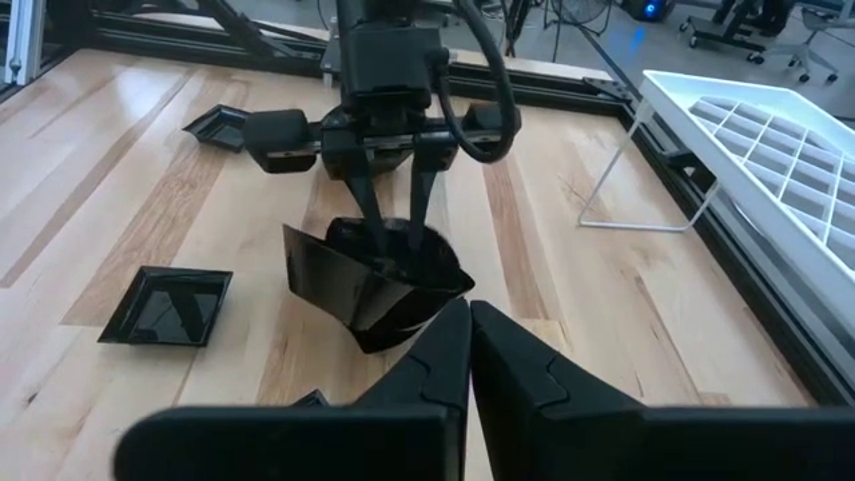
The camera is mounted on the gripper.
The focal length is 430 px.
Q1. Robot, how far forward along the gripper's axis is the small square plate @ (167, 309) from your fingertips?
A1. Something like 6.3 inches.

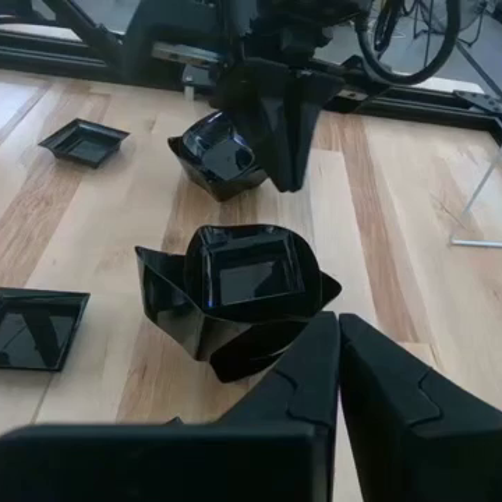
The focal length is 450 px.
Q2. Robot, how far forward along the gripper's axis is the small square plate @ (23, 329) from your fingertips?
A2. Something like 6.3 inches.

